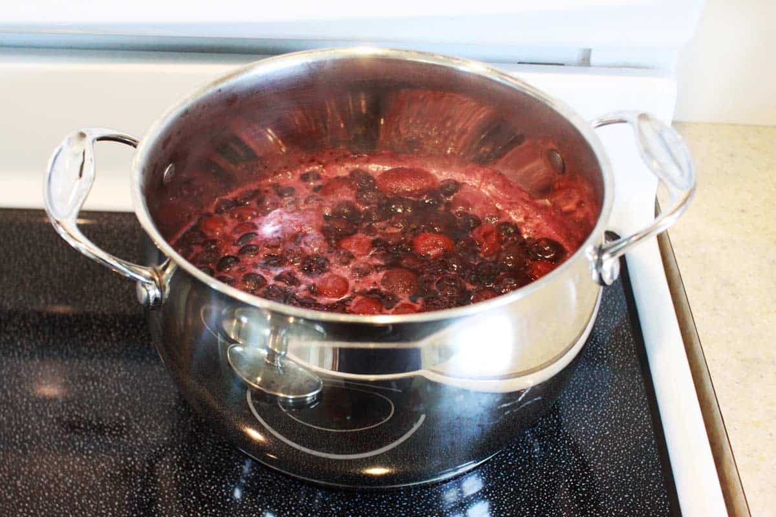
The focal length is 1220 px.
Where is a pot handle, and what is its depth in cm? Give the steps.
Position in the image: (73, 198)
Edge pixels: (61, 143), (144, 304)
Apparent size = sqrt((144 - 61)^2 + (304 - 143)^2) = 181 px
Real size: about 9.1 cm
Depth = focal length * real size / apparent size = 1220 * 9.1 / 181 = 61.3 cm
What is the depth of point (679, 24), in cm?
75.3
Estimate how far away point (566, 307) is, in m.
0.60
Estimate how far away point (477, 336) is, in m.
0.57
